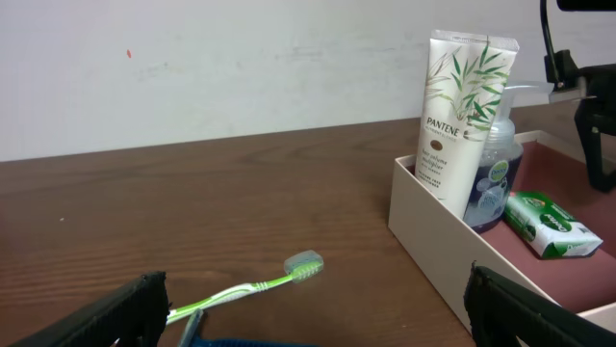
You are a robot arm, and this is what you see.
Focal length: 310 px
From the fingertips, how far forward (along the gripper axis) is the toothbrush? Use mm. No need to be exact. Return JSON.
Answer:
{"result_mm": 174}
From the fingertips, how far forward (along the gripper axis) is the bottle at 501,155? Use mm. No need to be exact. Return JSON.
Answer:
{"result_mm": 209}
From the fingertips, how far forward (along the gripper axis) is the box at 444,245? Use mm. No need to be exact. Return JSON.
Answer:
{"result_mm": 142}
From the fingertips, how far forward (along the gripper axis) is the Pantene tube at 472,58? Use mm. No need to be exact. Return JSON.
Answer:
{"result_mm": 190}
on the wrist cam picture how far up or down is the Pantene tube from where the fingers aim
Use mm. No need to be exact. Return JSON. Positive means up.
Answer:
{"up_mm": 47}
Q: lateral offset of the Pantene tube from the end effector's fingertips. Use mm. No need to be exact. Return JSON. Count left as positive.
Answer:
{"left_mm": -127}
